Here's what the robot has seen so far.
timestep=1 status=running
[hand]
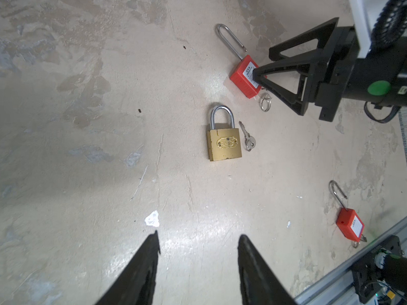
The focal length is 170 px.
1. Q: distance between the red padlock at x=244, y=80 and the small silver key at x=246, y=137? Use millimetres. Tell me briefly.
About 79 mm.
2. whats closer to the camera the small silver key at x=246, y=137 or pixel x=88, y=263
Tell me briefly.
Pixel x=88, y=263 is nearer the lens.
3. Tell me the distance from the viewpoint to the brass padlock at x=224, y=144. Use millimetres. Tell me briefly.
Depth: 231 mm.
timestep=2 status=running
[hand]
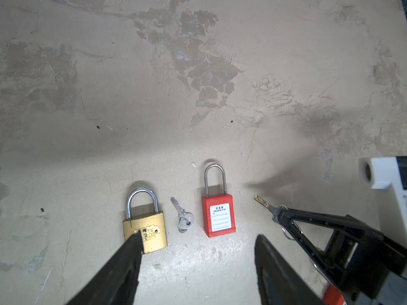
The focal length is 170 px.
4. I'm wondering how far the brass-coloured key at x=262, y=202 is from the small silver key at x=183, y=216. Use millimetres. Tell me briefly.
The distance is about 112 mm.
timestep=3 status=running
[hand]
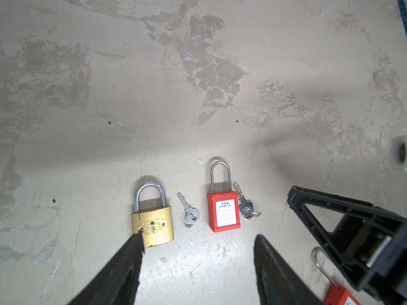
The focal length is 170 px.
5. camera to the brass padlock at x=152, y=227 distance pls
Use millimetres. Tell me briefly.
Roughly 209 mm.
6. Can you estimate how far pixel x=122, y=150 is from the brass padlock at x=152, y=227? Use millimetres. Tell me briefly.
They're about 100 mm apart.
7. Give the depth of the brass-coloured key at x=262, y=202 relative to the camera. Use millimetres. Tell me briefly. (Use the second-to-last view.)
That's 247 mm.
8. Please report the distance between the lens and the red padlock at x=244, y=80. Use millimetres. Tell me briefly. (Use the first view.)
248 mm.
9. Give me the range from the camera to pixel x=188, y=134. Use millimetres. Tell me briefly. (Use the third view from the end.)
The camera is 227 mm from pixel x=188, y=134.
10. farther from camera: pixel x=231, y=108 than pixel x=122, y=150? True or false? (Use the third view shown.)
true
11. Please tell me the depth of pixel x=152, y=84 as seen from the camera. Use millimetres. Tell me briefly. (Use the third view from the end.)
The depth is 211 mm.
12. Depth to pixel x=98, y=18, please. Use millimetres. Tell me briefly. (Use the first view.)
Pixel x=98, y=18 sits about 188 mm away.
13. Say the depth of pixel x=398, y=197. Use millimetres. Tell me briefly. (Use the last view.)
About 353 mm.
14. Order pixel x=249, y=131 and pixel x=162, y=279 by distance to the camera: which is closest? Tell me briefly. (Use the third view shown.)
Pixel x=162, y=279 is closer to the camera.
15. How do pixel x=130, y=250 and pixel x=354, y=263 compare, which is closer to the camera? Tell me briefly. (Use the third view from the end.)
Closer: pixel x=130, y=250
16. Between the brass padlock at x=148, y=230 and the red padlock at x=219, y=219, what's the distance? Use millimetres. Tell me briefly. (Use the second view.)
Roughly 88 mm.
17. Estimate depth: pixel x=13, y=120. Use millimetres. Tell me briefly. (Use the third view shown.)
Its depth is about 193 mm.
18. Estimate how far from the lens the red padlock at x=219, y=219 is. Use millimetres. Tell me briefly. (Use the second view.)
It's 226 mm away.
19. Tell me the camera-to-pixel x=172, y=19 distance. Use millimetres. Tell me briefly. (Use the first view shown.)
Depth: 228 mm.
